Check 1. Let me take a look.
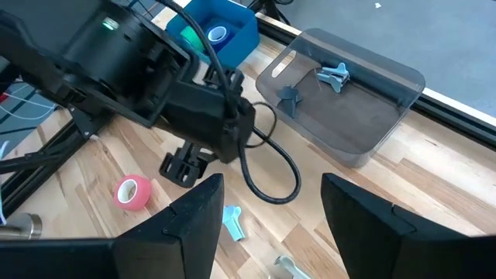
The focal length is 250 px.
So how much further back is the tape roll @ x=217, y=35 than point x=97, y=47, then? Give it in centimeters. Approximately 36.2 centimetres
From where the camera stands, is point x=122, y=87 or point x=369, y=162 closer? Point x=122, y=87
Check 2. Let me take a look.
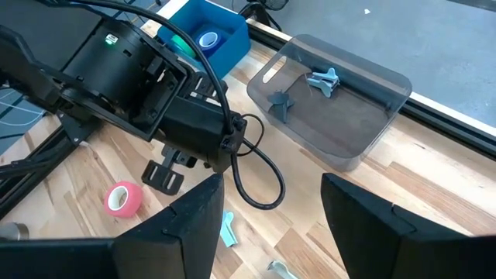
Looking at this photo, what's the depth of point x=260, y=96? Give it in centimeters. Approximately 40.7 centimetres
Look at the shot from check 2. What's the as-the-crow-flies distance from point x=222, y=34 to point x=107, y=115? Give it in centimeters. Approximately 42.7 centimetres
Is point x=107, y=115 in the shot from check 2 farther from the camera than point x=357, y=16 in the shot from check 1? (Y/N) N
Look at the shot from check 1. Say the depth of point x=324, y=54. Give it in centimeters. Approximately 42.2 centimetres
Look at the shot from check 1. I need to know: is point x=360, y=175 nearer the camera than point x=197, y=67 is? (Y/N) N
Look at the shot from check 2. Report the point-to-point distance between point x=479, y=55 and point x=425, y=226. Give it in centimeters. Approximately 168.0 centimetres
